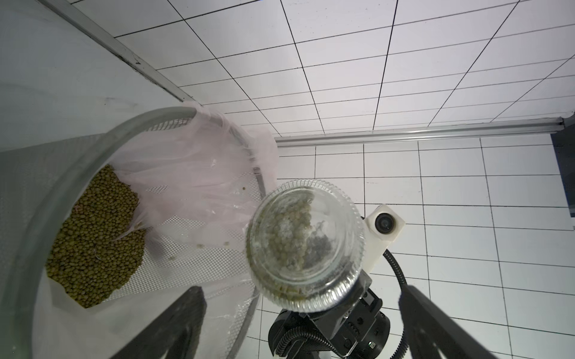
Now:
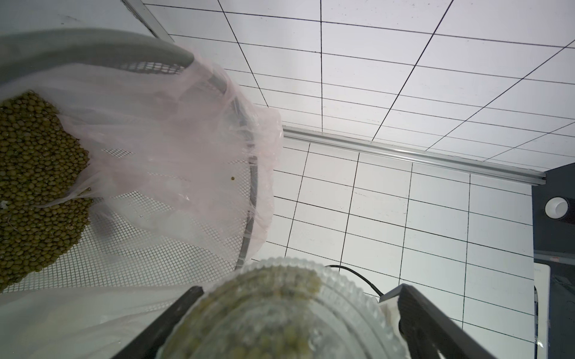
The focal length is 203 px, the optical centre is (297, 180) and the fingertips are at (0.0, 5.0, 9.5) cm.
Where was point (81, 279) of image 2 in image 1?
[148, 290]
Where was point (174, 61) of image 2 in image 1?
[184, 116]
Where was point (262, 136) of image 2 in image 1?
[258, 150]
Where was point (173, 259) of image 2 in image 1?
[212, 263]
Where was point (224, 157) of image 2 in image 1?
[234, 172]
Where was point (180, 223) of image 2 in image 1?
[212, 233]
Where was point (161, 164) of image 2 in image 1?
[189, 190]
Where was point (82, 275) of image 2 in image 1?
[150, 287]
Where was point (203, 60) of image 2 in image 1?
[203, 109]
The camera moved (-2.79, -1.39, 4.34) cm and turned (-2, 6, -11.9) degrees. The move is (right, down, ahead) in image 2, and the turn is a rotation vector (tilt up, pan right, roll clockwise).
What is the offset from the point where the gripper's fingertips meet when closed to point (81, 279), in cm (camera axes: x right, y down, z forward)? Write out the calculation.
Match in image 1: (148, 290)
Lens distortion: small, but non-square pixels can throw off triangulation
Depth: about 21.1 cm
Right of the camera: about -22.6 cm
Down from the camera: about 9.7 cm
Offset = (right, down, depth) - fingertips = (-22.6, 9.7, 21.1) - (0.0, 5.0, 9.5) = (-22.6, 4.7, 11.6) cm
Between the fingers? no
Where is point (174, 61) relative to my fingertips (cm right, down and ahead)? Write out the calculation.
Match in image 1: (184, 116)
Lens distortion: small, but non-square pixels can throw off triangulation
Depth: about 9.5 cm
Right of the camera: about -5.8 cm
Down from the camera: about -5.2 cm
Offset = (right, down, depth) - fingertips = (-5.8, -5.2, 9.5) - (0.0, 5.0, 9.5) = (-5.8, -10.2, 0.0) cm
Between the fingers? no
